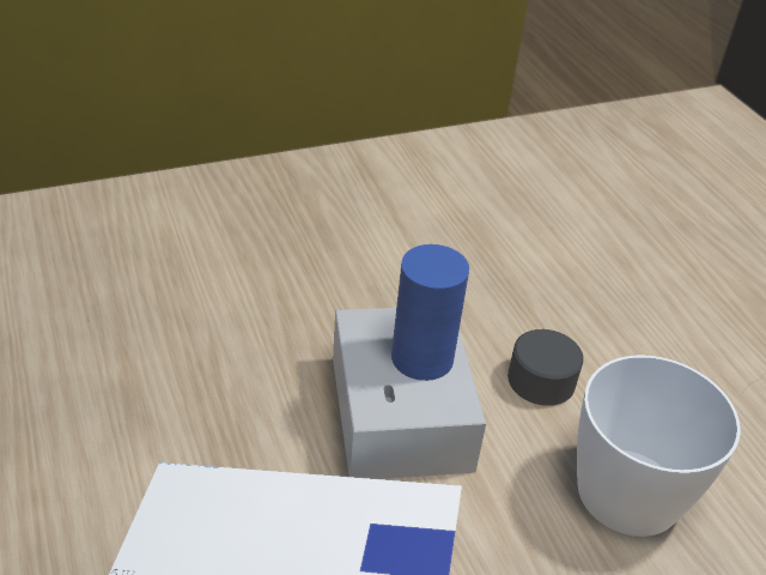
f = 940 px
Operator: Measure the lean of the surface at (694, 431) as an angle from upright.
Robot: 9 deg
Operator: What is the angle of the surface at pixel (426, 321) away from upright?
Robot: 0 deg
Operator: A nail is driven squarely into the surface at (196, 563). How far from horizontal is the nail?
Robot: 80 deg
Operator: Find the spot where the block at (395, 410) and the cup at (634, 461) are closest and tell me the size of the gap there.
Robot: 37 mm
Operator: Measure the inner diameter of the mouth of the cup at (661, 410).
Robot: 57 mm
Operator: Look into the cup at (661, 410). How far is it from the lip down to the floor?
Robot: 51 mm
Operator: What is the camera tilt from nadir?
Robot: 49 deg
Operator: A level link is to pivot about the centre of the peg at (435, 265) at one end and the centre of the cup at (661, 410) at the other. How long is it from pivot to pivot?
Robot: 99 mm
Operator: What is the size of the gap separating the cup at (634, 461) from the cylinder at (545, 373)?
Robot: 26 mm
